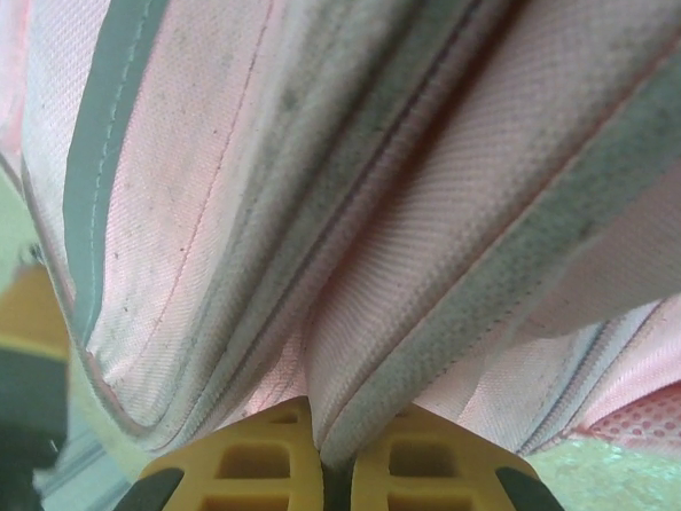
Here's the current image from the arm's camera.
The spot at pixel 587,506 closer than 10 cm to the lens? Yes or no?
no
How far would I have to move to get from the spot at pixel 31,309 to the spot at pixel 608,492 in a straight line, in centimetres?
26.6 cm
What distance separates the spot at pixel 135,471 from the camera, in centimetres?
61.8 cm
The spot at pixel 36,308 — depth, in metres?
0.175 m
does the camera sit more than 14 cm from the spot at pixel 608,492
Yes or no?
yes
